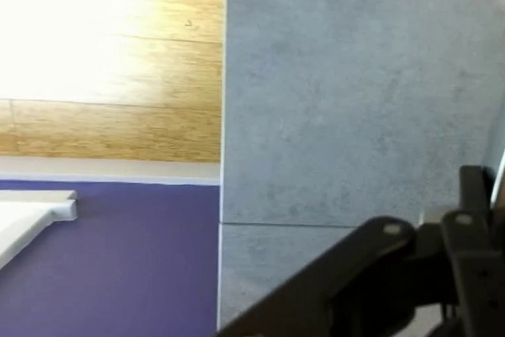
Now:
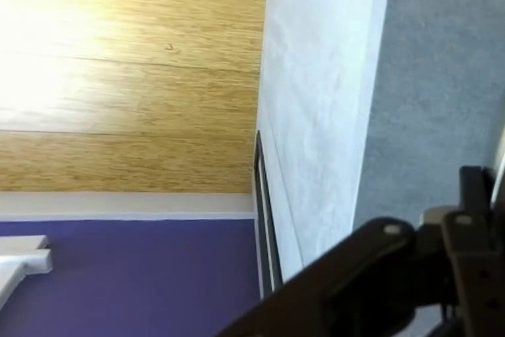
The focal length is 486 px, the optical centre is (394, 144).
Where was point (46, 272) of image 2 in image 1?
[70, 220]
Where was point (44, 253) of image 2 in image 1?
[70, 202]
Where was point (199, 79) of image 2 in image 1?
[217, 54]
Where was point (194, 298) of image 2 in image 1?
[197, 246]
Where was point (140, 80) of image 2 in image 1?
[163, 55]
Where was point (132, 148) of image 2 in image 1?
[157, 119]
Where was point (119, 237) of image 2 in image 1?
[139, 196]
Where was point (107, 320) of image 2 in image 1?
[115, 258]
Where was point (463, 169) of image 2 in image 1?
on the gripper
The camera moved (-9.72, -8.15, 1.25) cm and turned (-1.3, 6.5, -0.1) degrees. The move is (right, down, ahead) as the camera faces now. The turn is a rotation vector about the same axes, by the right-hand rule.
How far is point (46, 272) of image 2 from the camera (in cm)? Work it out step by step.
Same point in image 1: (70, 220)
Lens distortion: small
With the camera's turn undone = (70, 220) rotated by (1.3, -6.5, 0.1) degrees = (-15, 214)
Shift in x = -15 − 46 = -61 px
Pixels from centre = -15 − 394 = -409 px
Depth = (focal length × move right − pixels from centre × move ahead) / shift = (486 × (-9.72) − (-409) × 1.25) / (-61) = (-4723.92 − (-511.25)) / (-61) = -4212.67 / (-61) = 69.1 cm
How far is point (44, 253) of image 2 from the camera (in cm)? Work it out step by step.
Same point in image 1: (70, 202)
Lens distortion: small
With the camera's turn undone = (70, 202) rotated by (1.3, -6.5, 0.1) degrees = (-16, 195)
Shift in x = -16 − 44 = -60 px
Pixels from centre = -16 − 394 = -410 px
Depth = (focal length × move right − pixels from centre × move ahead) / shift = (486 × (-9.72) − (-410) × 1.25) / (-60) = (-4723.92 − (-512.5)) / (-60) = -4211.42 / (-60) = 70.2 cm
